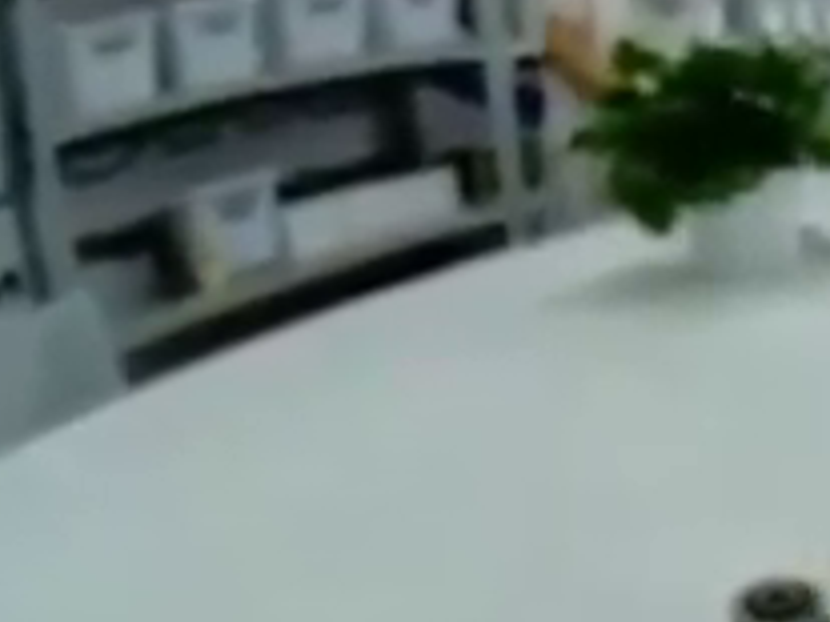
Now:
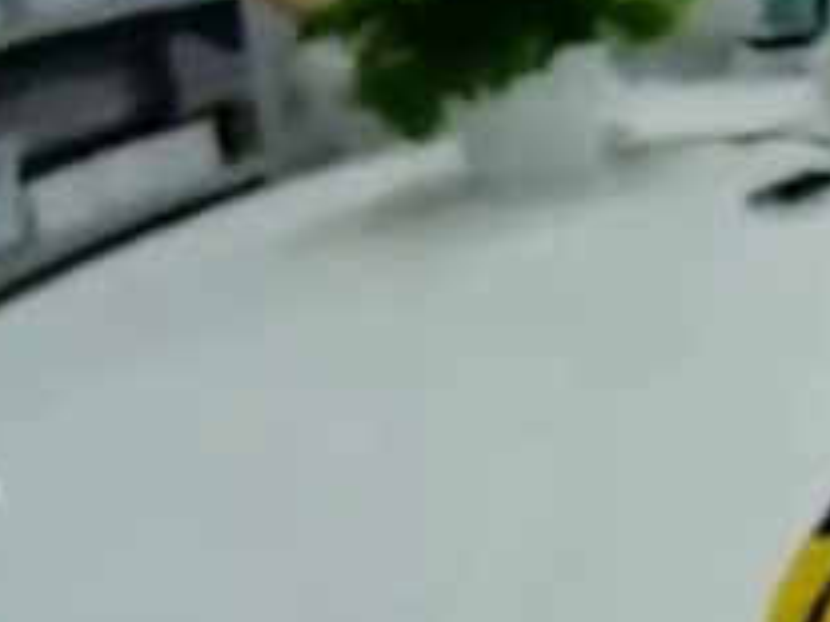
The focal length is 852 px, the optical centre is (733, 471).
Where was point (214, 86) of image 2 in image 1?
[456, 134]
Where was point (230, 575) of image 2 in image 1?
[559, 503]
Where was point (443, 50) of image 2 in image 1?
[676, 173]
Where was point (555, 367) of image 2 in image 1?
[747, 412]
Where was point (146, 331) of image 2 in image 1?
[455, 360]
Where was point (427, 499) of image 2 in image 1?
[670, 475]
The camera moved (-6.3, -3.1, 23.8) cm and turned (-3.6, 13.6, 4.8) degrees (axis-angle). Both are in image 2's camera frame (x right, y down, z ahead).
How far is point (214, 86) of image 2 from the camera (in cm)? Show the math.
Match in image 1: (456, 134)
Lens distortion: too large to triangulate
Depth ≈ 227.2 cm
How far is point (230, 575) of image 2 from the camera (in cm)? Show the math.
Match in image 1: (559, 503)
Lens distortion: too large to triangulate
Depth ≈ 23.5 cm
